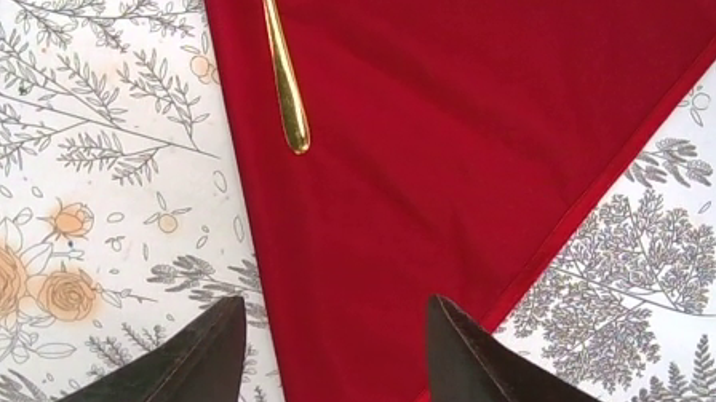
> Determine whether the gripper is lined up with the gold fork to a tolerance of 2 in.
no
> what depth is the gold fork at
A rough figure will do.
approx. 12 in
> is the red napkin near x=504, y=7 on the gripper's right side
yes
